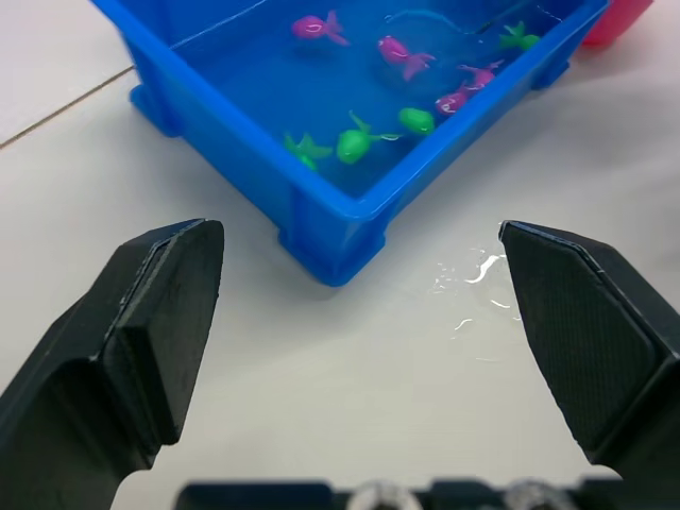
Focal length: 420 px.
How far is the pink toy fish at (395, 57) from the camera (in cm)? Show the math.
Real span ≈ 3.3 cm
Edges: (378, 49), (423, 70)
Apparent span = √((423 − 378)² + (70 − 49)²) = 50 px
Distance = focal length × real span / apparent span = 420 × 3.3 / 50 = 27.7 cm
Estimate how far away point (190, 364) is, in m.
0.075
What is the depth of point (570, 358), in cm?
7.3
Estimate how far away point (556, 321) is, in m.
0.077
